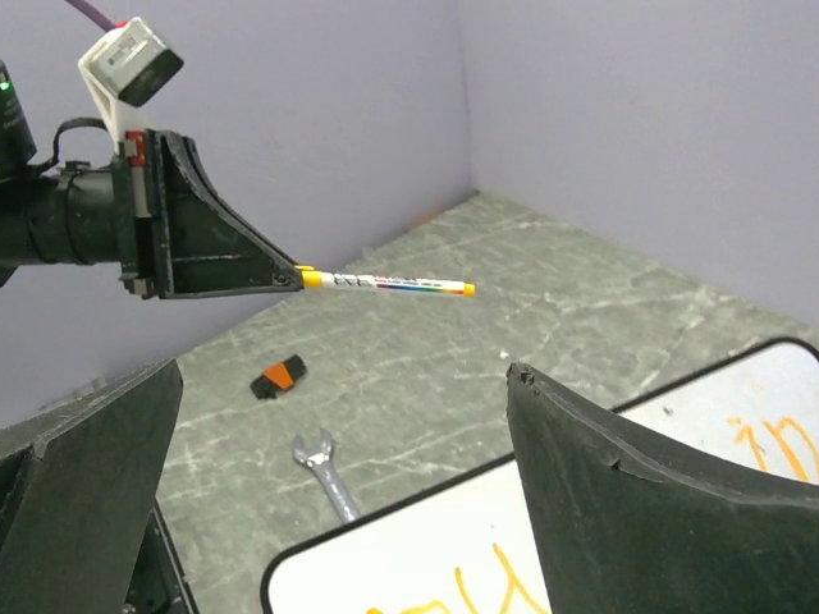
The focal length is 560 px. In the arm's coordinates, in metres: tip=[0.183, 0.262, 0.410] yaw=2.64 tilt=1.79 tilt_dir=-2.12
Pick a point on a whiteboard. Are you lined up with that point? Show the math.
Whiteboard: at (435, 557)
Where the gripper would land if lowered vertically: below the image
Error right in the image ≈ 0.003 m
Error up in the image ≈ 0.074 m
Image right, in the arm's axes = (cos(yaw), sin(yaw)) = (cos(2.64), sin(2.64)) = (-0.877, 0.481)
Image up, in the arm's axes = (-sin(yaw), cos(yaw)) = (-0.481, -0.877)
Move = error right × image right + error up × image up = 0.003 × (-0.877, 0.481) + 0.074 × (-0.481, -0.877) = (-0.038, -0.063) m
New position = tip + move = (0.183, 0.262) + (-0.038, -0.063) = (0.145, 0.199) m
Distance to move = √((-0.038)² + (-0.063)²) = 0.074 m
Lined up (within 0.02 m)? 0.074 ≥ 0.02, so no
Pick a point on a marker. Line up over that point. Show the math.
Marker: at (315, 278)
Where the gripper would land if lowered vertically: below the image
Error right in the image ≈ -0.045 m
Error up in the image ≈ 0.192 m
Image right, in the arm's axes = (cos(yaw), sin(yaw)) = (cos(2.64), sin(2.64)) = (-0.877, 0.481)
Image up, in the arm's axes = (-sin(yaw), cos(yaw)) = (-0.481, -0.877)
Move = error right × image right + error up × image up = -0.045 × (-0.877, 0.481) + 0.192 × (-0.481, -0.877) = (-0.053, -0.190) m
New position = tip + move = (0.183, 0.262) + (-0.053, -0.190) = (0.130, 0.072) m
Distance to move = √((-0.053)² + (-0.190)²) = 0.197 m
Already lined up (within 0.02 m)? 0.197 ≥ 0.02, so no
